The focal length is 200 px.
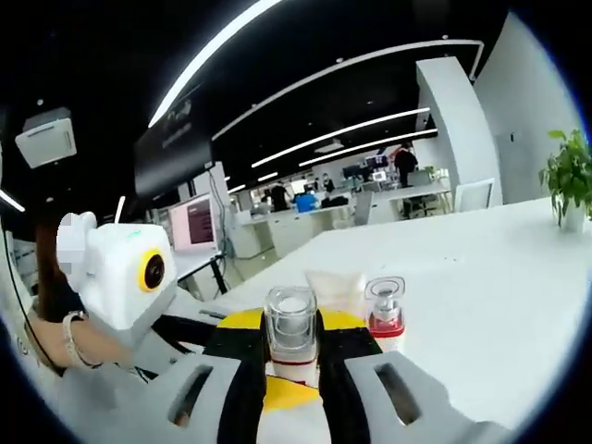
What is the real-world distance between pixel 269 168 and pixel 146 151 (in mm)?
4770

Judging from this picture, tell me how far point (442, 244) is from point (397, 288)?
56.5 centimetres

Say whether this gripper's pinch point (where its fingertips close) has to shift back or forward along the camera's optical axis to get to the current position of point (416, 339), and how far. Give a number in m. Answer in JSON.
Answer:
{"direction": "forward", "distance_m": 0.102}

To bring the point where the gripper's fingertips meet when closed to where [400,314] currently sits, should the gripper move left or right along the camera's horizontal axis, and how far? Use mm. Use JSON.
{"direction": "right", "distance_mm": 93}

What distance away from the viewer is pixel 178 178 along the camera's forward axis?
631 millimetres

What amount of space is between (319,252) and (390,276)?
0.425m

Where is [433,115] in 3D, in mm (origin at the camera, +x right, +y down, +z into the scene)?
(2158, -1651, 2072)

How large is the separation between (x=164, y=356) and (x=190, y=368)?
0.225 ft

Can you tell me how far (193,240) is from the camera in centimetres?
75.9

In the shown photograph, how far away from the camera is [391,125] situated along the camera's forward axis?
169.44 inches

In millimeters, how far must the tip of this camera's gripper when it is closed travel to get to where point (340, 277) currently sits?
59

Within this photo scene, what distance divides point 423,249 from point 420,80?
3077 mm

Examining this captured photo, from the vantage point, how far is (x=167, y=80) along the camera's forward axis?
148.6 cm

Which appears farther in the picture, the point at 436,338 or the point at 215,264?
the point at 215,264

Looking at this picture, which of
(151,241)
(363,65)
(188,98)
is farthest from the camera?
(363,65)

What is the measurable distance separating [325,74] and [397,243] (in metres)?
2.822

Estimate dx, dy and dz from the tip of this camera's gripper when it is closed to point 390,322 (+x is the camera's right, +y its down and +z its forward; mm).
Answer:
(80, 37, 21)

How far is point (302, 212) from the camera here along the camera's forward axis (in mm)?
2933

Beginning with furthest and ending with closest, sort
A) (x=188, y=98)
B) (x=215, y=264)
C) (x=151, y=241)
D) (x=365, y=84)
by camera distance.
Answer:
(x=365, y=84) → (x=215, y=264) → (x=188, y=98) → (x=151, y=241)

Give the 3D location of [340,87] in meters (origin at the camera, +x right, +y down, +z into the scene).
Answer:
(0.846, -2.364, 2.744)

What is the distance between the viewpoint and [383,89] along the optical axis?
2.798 m

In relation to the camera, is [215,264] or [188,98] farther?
[215,264]

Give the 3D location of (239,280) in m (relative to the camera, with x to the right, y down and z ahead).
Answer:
(-0.787, 0.855, 2.744)

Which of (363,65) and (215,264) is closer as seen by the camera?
(215,264)

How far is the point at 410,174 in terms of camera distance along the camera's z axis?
10.517 ft

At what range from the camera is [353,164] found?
4982 mm

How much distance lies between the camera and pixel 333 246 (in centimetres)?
90.6
